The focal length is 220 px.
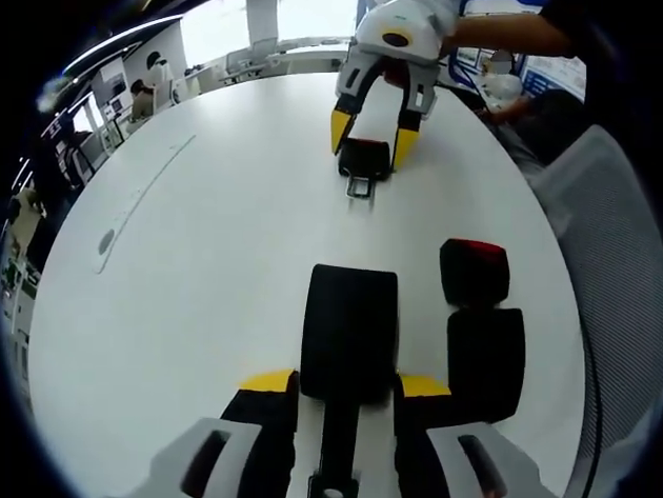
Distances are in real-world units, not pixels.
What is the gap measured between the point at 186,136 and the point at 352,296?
0.43 m

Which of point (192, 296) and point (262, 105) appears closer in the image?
point (192, 296)

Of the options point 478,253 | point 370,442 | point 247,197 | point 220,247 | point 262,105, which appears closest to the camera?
point 370,442

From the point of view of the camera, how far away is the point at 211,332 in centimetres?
13.4

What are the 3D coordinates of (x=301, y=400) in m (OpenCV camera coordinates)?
(-0.019, 0.090, 0.110)

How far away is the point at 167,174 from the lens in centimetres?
25.0

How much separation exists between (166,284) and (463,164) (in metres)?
0.35

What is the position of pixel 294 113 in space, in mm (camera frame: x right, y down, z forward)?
(-64, -227, 319)

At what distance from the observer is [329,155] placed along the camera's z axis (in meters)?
0.24

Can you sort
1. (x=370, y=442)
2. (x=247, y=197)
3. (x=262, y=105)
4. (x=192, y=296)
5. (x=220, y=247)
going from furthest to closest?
(x=262, y=105)
(x=247, y=197)
(x=220, y=247)
(x=192, y=296)
(x=370, y=442)

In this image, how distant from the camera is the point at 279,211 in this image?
0.19m

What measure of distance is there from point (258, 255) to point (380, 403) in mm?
136

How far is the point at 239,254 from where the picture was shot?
16.8 cm

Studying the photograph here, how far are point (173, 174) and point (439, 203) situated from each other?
13.43 inches

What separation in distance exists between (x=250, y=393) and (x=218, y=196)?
19.7 cm

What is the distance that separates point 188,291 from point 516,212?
345 millimetres

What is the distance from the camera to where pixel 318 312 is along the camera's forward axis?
112 millimetres

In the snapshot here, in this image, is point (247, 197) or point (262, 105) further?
point (262, 105)

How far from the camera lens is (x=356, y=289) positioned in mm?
117

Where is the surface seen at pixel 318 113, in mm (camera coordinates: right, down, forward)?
(-24, -222, 314)

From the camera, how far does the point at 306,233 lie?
0.581 ft

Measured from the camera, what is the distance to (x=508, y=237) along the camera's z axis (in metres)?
0.17

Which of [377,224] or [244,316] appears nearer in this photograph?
[244,316]
